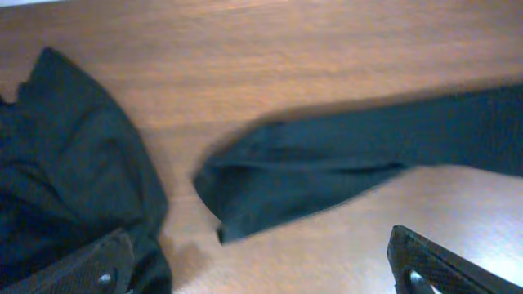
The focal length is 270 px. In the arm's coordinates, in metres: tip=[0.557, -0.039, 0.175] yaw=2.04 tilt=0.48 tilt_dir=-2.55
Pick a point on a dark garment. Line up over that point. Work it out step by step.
Dark garment: at (300, 166)
Spot straight below the gripper: (271, 184)
Gap right in the image ≈ 0.028 m
Gap up in the image ≈ 0.020 m
Image right, in the arm's axes = (cos(yaw), sin(yaw)) = (cos(2.04), sin(2.04)) = (-0.452, 0.892)
Image up, in the arm's axes = (-sin(yaw), cos(yaw)) = (-0.892, -0.452)
Move = gap right × image right + gap up × image up = 0.028 × (-0.452, 0.892) + 0.020 × (-0.892, -0.452) = (-0.030, 0.016) m
Goal = tip + move = (0.557, -0.039) + (-0.030, 0.016) = (0.527, -0.023) m
Distance to move = √((-0.030)² + 0.016²) = 0.034 m
Already lined up (within 0.02 m)? 0.034 ≥ 0.02, so no
